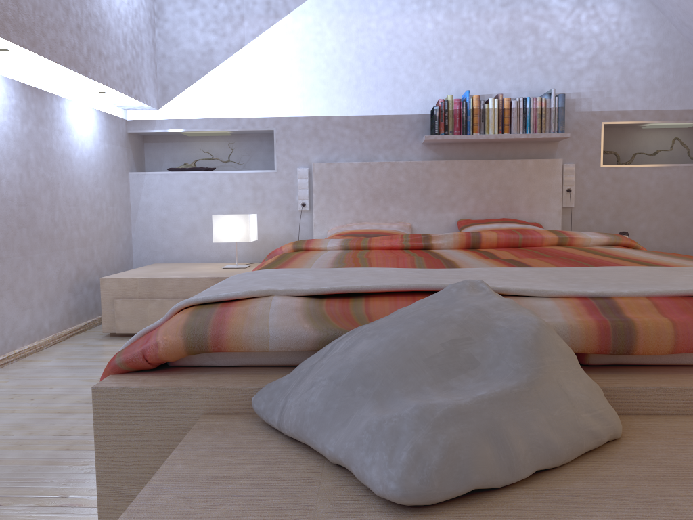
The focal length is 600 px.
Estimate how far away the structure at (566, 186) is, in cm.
403.6
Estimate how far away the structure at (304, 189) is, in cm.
411.0
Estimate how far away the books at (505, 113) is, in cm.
390.7
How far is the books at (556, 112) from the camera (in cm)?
389.8
